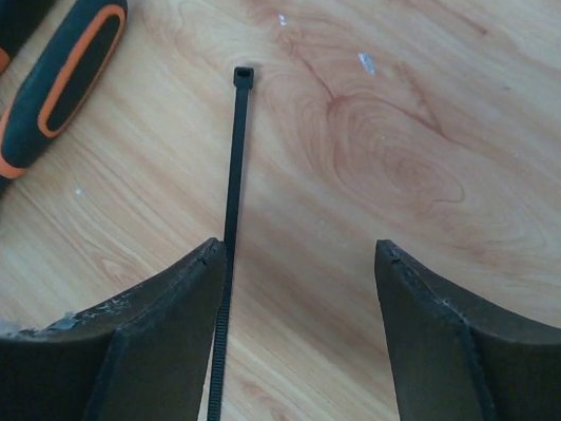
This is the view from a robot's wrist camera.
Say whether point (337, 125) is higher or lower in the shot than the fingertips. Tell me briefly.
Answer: In the shot, point (337, 125) appears higher than the fingertips.
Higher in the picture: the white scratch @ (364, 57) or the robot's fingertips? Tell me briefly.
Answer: The white scratch @ (364, 57) is higher in the picture.
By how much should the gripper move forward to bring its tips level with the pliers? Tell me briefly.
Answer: About 8.6 cm along the axis.
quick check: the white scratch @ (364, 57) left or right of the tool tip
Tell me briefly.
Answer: Should be right.
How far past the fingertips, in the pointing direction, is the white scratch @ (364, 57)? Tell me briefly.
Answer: 6.8 cm forward.
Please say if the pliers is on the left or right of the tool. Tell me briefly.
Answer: Left, I think.
